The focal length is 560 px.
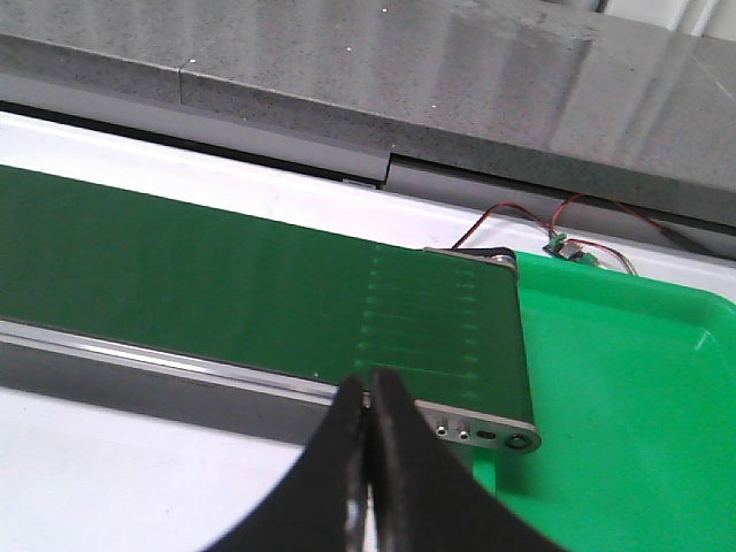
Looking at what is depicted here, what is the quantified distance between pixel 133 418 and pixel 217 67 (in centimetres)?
37.2

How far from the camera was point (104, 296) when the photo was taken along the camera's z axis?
1.197ft

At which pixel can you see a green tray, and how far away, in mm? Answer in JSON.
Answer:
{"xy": [644, 391], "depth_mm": 468}

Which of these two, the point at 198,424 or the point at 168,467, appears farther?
the point at 198,424

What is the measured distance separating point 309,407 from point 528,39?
2.338 ft

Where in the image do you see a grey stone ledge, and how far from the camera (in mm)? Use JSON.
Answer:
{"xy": [345, 69], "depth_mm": 648}

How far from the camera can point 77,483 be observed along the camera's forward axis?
13.44 inches

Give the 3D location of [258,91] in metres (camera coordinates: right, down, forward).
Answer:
(-0.107, -0.173, 0.573)

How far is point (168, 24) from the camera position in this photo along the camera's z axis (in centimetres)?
66.0

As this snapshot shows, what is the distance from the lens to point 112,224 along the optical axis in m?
0.417

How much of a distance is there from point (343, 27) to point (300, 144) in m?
0.240

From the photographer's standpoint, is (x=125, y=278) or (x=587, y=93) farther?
(x=587, y=93)

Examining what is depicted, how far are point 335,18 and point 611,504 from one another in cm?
66.6

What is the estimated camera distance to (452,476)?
75 mm

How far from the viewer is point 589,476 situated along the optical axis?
39.8 centimetres

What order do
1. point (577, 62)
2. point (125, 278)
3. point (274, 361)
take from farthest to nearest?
point (577, 62), point (125, 278), point (274, 361)

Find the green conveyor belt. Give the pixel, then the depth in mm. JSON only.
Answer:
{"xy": [230, 277], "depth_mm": 397}

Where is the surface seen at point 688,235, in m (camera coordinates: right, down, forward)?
(0.357, -0.030, 0.630)

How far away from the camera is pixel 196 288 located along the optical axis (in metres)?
0.384

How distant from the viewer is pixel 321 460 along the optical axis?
0.262ft
